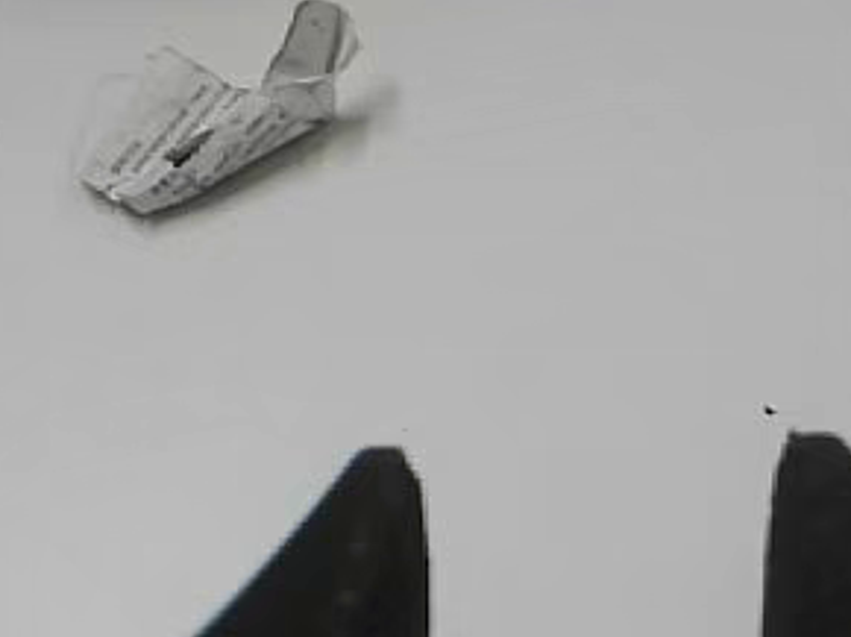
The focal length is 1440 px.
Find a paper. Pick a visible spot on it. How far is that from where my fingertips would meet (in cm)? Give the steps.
Where the fingertips would meet: at (605, 558), depth ≈ 12.1 cm
Paper: at (192, 130), depth ≈ 42.8 cm
Forward = object depth - fingertip depth = 42.8 - 12.1 = 30.7 cm
Right of the fingertips ≈ -12.5 cm
Down from the fingertips ≈ -6.3 cm
Total distance = sqrt(forward^2 + right^2 + down^2) = sqrt(30.7^2 + (-12.5)^2 + (-6.3)^2) = 33.7 cm
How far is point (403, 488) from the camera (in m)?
0.108
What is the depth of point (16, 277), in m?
0.414
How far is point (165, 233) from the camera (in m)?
0.425
